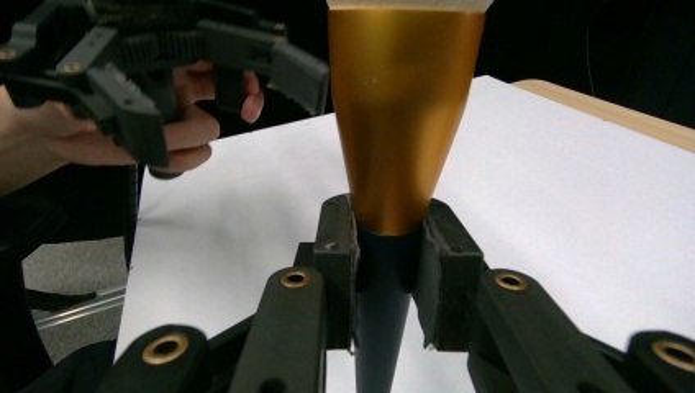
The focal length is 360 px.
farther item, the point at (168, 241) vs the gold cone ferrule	The point at (168, 241)
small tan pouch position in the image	Not in the image
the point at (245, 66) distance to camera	19.4cm
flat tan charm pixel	No flat tan charm in this image
